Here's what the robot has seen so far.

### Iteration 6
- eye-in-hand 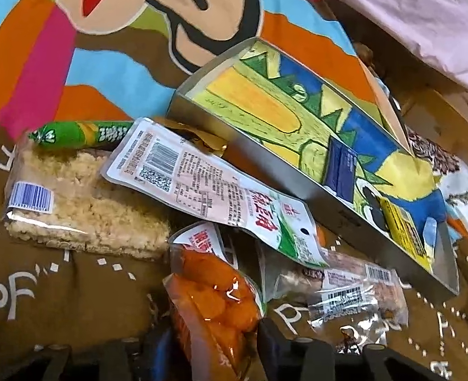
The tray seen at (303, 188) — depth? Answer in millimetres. 272

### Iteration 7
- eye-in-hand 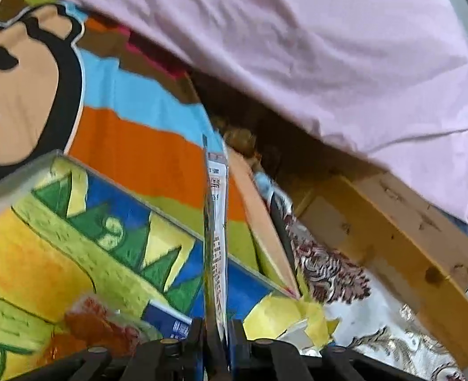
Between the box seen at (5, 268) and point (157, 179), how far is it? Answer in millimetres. 192

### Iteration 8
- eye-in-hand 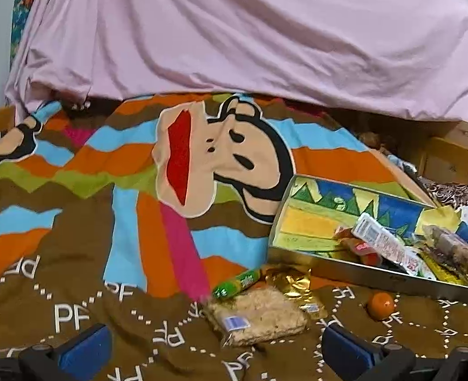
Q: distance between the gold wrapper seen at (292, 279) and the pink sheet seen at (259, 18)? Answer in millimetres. 678

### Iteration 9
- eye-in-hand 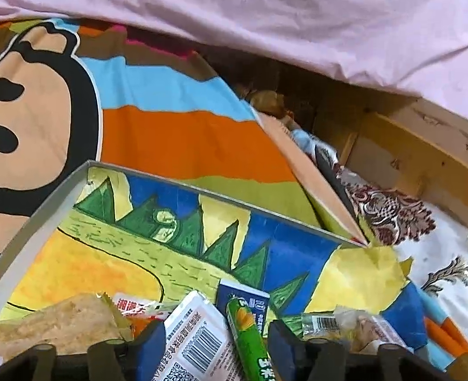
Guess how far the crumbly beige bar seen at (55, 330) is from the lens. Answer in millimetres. 156
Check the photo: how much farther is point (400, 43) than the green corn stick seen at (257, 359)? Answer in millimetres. 307

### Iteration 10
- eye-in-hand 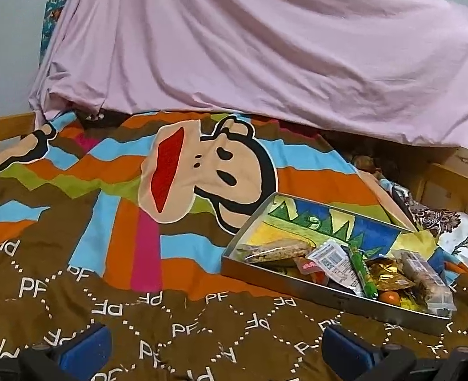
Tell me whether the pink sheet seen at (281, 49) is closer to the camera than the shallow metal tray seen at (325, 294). no
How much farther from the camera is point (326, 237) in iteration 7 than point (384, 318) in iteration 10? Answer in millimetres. 218
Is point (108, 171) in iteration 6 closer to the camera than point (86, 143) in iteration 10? yes
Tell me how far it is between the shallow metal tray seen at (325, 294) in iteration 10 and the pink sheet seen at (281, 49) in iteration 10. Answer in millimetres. 656
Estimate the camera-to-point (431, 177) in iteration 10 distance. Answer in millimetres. 808
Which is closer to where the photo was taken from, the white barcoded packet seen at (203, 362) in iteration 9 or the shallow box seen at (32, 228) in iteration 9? white barcoded packet
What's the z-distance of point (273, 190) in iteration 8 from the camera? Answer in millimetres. 600
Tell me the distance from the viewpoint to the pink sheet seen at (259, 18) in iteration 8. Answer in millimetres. 777
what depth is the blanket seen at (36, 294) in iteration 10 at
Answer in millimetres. 283
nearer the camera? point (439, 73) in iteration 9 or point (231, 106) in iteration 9 point (231, 106) in iteration 9
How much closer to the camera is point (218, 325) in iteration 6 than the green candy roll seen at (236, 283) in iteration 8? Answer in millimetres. 214
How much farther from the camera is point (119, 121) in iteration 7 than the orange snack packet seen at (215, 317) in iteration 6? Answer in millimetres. 233
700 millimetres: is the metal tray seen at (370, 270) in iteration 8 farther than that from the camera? no
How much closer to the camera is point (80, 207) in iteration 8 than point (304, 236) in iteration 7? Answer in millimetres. 165
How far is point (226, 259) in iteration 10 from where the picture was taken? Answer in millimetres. 462
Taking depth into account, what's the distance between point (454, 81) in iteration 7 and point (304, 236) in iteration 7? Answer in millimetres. 483
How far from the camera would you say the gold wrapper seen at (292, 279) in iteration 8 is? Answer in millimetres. 390
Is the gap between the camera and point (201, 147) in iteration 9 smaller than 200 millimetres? no
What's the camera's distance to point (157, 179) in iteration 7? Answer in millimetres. 359
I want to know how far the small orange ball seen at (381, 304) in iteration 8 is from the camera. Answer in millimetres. 348
